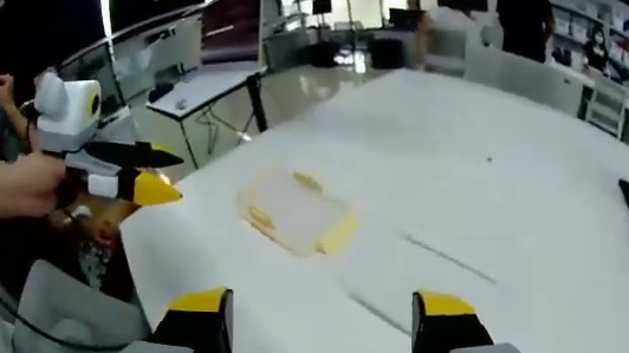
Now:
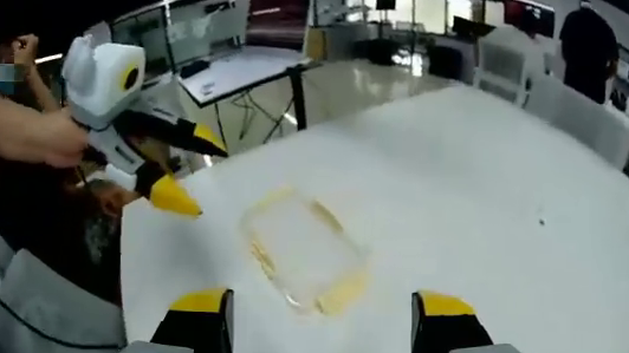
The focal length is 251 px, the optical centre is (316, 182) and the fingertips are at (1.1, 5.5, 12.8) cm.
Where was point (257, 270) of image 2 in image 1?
[258, 235]
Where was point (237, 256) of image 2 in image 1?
[238, 228]
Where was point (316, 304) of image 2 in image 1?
[314, 248]
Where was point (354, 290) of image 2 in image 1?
[345, 234]
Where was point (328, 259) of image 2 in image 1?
[317, 214]
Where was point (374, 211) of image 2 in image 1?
[348, 175]
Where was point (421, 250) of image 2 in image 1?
[394, 198]
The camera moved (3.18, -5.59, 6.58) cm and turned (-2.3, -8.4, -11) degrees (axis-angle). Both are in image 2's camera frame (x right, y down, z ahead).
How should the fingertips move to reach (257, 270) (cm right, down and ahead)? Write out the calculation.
Match in image 1: (258, 235)
Lens distortion: too large to triangulate
Depth ≈ 28.3 cm
Right of the camera ≈ -7.2 cm
Down from the camera ≈ 10.6 cm
Offset = (right, down, depth) - fingertips = (-7.2, 10.6, 28.3) - (1.1, 5.5, 12.8) = (-8.3, 5.1, 15.5) cm
Between the fingers? no
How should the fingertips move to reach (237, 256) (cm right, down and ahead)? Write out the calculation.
Match in image 1: (238, 228)
Lens distortion: too large to triangulate
Depth ≈ 30.1 cm
Right of the camera ≈ -10.2 cm
Down from the camera ≈ 9.5 cm
Offset = (right, down, depth) - fingertips = (-10.2, 9.5, 30.1) - (1.1, 5.5, 12.8) = (-11.3, 4.0, 17.3) cm
Between the fingers? no
